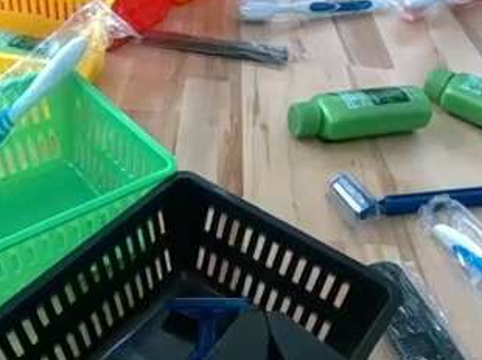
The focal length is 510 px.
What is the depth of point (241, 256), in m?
0.238
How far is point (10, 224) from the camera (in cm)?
28.0
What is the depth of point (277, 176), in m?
0.328
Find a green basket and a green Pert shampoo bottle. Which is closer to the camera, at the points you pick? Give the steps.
Green basket: pixel (76, 165), depth ≈ 30.9 cm
Green Pert shampoo bottle: pixel (366, 112), depth ≈ 34.1 cm
Comparison: 30.9 < 34.1
Closer: green basket
